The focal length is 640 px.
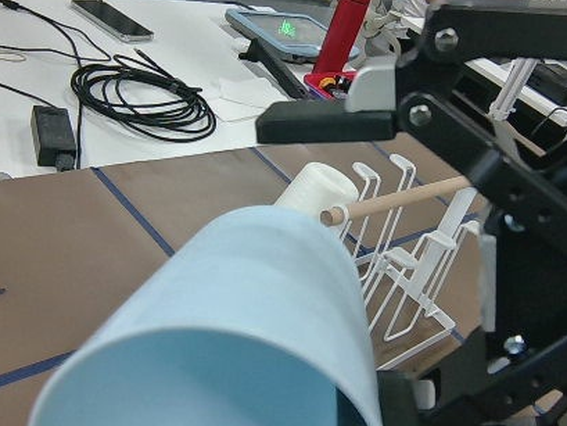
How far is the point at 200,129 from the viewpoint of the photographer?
105.6 cm

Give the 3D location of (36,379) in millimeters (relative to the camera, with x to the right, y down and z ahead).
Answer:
(-187, 126, 511)

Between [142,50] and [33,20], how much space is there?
0.191 meters

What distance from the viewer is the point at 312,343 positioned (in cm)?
14.1

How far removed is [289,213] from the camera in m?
0.212

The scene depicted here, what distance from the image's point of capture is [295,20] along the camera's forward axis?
1.609 m

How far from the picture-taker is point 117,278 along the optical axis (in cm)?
62.3

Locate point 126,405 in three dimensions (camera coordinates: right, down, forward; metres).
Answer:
(-0.042, 0.052, 0.180)

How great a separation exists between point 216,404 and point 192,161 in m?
0.648

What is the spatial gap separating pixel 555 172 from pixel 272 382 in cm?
10.6

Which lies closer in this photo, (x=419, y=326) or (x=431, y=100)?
(x=431, y=100)

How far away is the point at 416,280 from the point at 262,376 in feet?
1.784

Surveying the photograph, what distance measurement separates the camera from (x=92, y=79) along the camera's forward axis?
3.461 ft

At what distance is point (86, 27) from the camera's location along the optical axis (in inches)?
48.38

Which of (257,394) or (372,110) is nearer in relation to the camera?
(372,110)

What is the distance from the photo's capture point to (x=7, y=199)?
25.99 inches

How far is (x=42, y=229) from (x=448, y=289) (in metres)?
0.464

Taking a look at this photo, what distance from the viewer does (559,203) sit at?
0.153m

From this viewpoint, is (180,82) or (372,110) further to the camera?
(180,82)

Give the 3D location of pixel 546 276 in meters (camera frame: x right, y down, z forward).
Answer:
(0.068, 0.017, 0.162)

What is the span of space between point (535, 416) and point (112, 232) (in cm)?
53.9

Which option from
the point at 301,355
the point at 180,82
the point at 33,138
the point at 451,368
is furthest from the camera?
the point at 180,82

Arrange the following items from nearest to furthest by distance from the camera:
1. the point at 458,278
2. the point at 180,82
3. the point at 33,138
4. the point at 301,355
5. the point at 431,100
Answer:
1. the point at 301,355
2. the point at 431,100
3. the point at 458,278
4. the point at 33,138
5. the point at 180,82
